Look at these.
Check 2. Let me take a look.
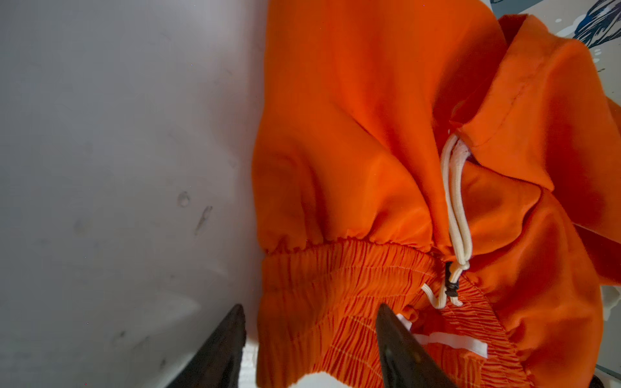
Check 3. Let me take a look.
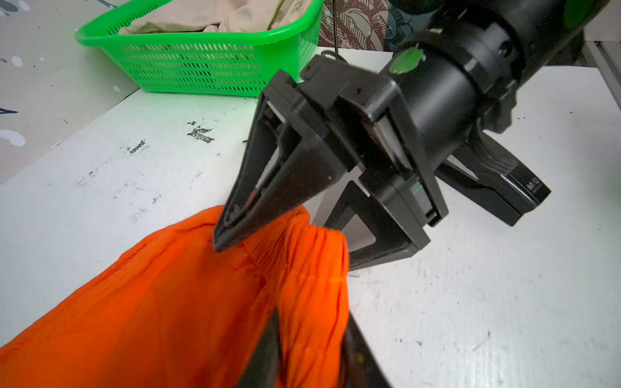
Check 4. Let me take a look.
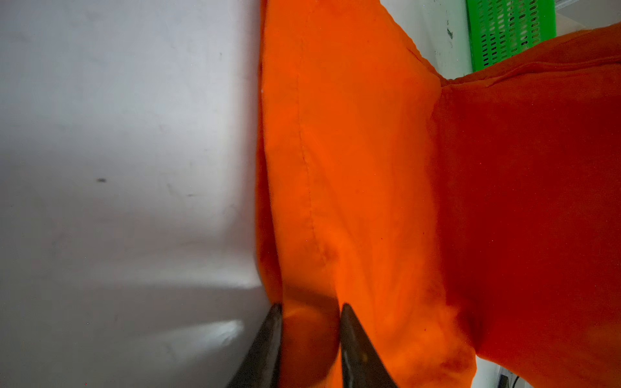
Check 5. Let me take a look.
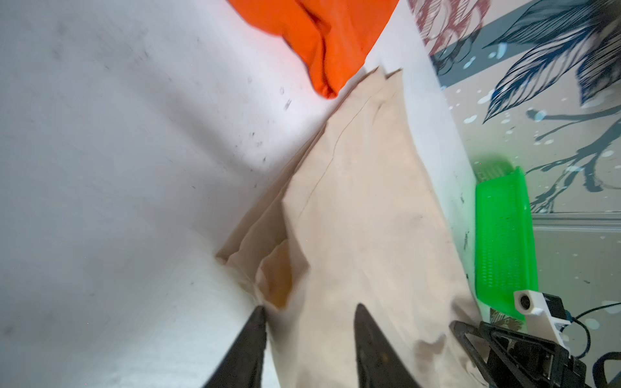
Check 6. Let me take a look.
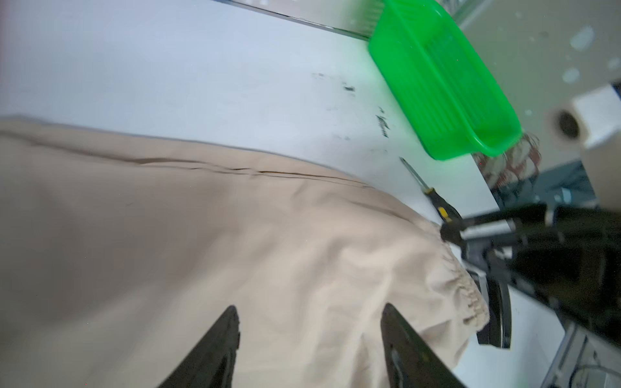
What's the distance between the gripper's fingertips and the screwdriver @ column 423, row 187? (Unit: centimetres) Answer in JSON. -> {"result_cm": 38.9}
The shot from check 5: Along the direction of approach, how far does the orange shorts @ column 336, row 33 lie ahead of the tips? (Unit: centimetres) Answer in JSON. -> {"result_cm": 14.4}
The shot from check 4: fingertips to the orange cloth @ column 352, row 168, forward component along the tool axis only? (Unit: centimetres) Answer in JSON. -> {"result_cm": 5.2}
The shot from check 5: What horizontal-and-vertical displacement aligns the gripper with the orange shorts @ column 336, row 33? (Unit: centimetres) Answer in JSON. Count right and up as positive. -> {"right_cm": 2.4, "up_cm": 11.3}
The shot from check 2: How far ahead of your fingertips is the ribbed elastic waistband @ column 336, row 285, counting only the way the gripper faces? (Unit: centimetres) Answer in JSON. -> {"result_cm": 1.5}
